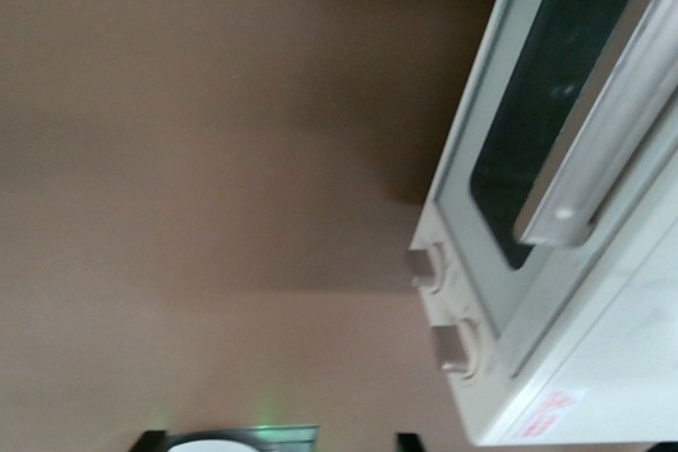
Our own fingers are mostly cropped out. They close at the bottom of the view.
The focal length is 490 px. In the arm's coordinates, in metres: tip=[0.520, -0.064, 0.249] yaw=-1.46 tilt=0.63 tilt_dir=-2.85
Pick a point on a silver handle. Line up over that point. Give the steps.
Silver handle: pixel (674, 10)
Going straight down, the gripper lands at: (259, 103)
Offset right in the image ~ 0.123 m
Offset up in the image ~ 0.102 m
Image right, in the arm's axes = (cos(yaw), sin(yaw)) = (cos(-1.46), sin(-1.46)) = (0.111, -0.994)
Image up, in the arm's axes = (-sin(yaw), cos(yaw)) = (0.994, 0.111)
Move = offset right * image right + offset up * image up = 0.123 * (0.111, -0.994) + 0.102 * (0.994, 0.111) = (0.115, -0.111) m
Target = tip + move = (0.520, -0.064) + (0.115, -0.111) = (0.635, -0.175) m
Length of the move = sqrt(0.115**2 + (-0.111)**2) = 0.160 m
Lined up already (within 0.02 m)? 0.160 >= 0.02, so no
